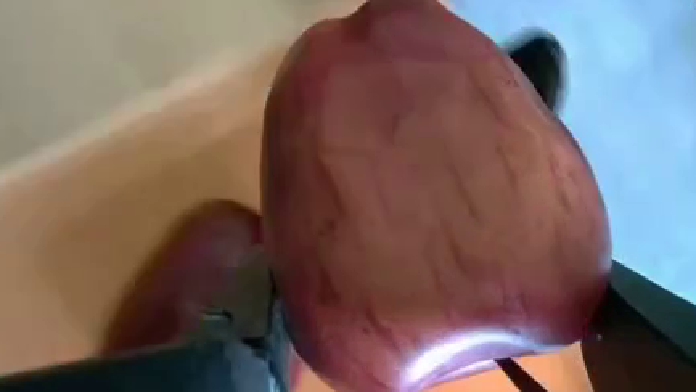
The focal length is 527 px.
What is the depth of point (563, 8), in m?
1.330
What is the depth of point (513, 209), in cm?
7.8
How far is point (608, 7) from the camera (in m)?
1.377
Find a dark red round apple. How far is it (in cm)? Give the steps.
Location: (434, 197)
Edge pixels: (266, 238), (572, 136)
Apparent size = √((572 - 266)² + (238 - 136)²) = 323 px
True size ≈ 5.2 cm
Distance = focal length × true size / apparent size = 527 × 5.2 / 323 = 8.5 cm
